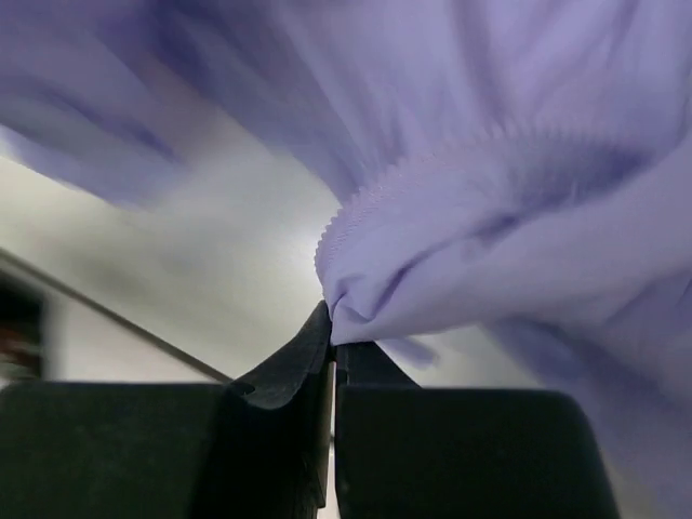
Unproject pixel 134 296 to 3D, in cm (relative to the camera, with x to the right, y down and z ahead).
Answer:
(-14.8, 2.7, 28.2)

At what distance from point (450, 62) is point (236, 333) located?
0.182 metres

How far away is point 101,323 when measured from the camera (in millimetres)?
300

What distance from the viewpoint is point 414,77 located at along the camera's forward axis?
171mm

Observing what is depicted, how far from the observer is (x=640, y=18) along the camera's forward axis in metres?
0.136

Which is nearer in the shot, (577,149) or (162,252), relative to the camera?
(577,149)

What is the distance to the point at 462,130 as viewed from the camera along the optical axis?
170mm

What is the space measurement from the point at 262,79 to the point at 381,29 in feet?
0.213

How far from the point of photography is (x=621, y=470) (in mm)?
173

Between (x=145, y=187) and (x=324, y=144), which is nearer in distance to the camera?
(x=324, y=144)

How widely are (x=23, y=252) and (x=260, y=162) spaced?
0.244m

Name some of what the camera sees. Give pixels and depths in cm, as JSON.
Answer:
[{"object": "jacket", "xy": [454, 185], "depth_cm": 17.5}]

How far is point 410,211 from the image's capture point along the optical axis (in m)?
0.177

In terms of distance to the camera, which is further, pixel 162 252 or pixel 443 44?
pixel 162 252

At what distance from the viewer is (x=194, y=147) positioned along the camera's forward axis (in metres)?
0.235

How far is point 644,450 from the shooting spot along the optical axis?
0.167 meters

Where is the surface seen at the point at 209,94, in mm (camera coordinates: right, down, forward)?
(-77, -85, 221)

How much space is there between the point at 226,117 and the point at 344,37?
3.08 inches
